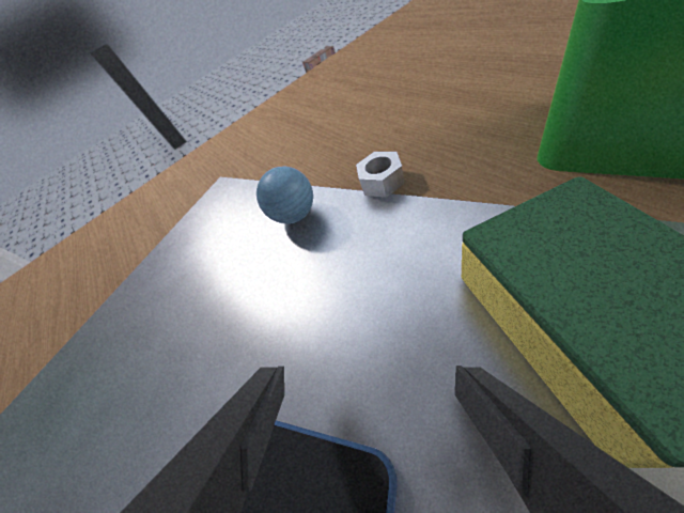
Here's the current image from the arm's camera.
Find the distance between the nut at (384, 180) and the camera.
About 20.1 cm.
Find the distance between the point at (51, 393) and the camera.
About 20.1 cm.
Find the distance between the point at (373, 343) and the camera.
About 15.0 cm.
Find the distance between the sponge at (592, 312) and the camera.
About 9.3 cm.
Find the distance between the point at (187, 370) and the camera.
About 17.7 cm.
